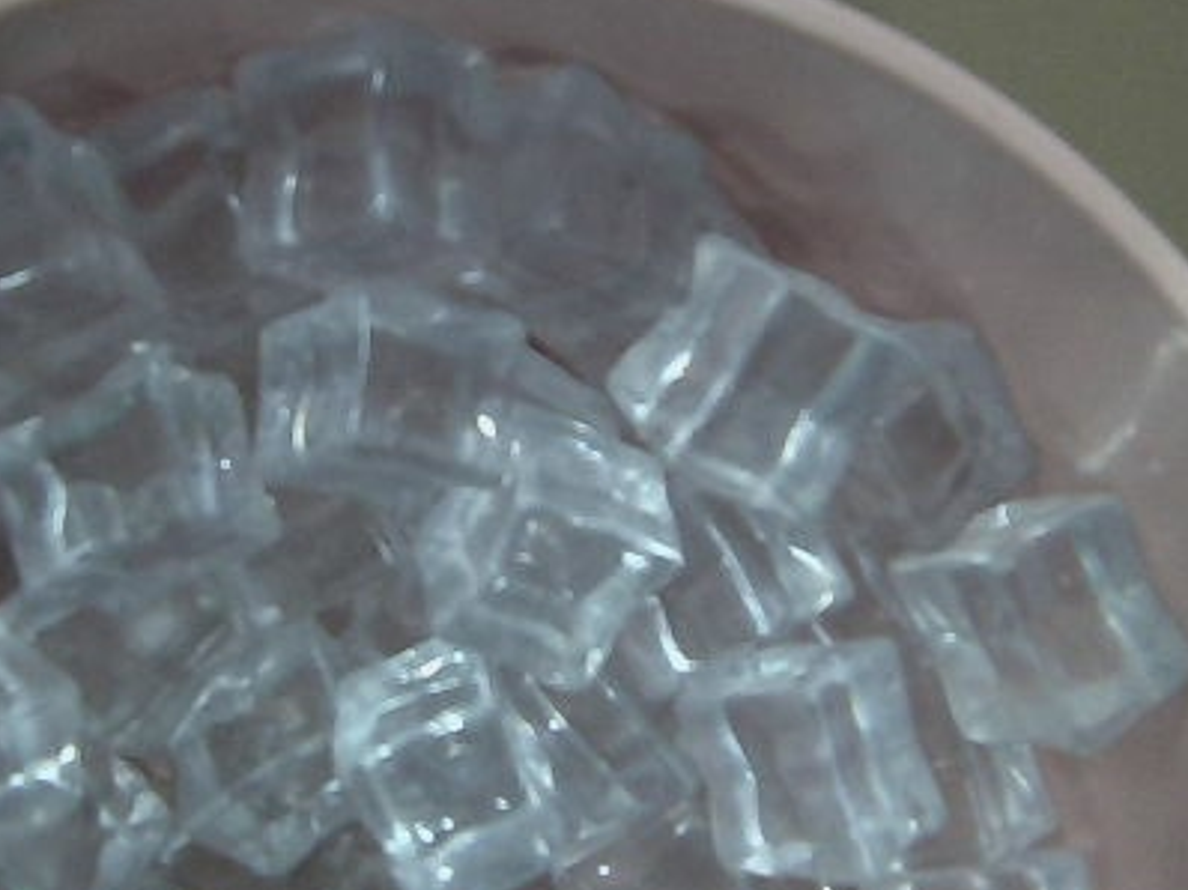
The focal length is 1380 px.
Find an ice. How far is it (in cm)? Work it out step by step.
Position in the image: (1046, 631)
Opposite edges: (988, 511), (1106, 746)
Size in the image = √((1106 - 988)² + (746 - 511)²) = 263 px
Physical size ≈ 3.1 cm
Depth = focal length × physical size / size in the image = 1380 × 3.1 / 263 = 16.3 cm
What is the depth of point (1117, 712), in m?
0.16
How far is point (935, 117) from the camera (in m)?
0.13
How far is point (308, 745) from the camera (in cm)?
18.1
